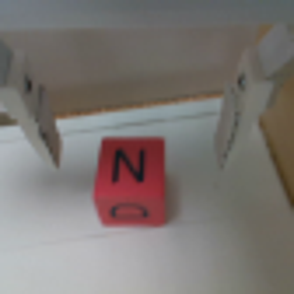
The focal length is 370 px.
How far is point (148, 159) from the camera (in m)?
0.200
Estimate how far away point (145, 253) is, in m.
0.209
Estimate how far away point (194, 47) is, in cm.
34.1
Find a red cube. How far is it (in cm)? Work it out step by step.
Pixel: (127, 180)
Edges: (129, 138), (129, 222)
Size in the image = 222 - 138 = 84 px
Real size ≈ 4.7 cm
Distance from the camera = focal length · real size / size in the image = 370 · 4.7 / 84 = 20.7 cm
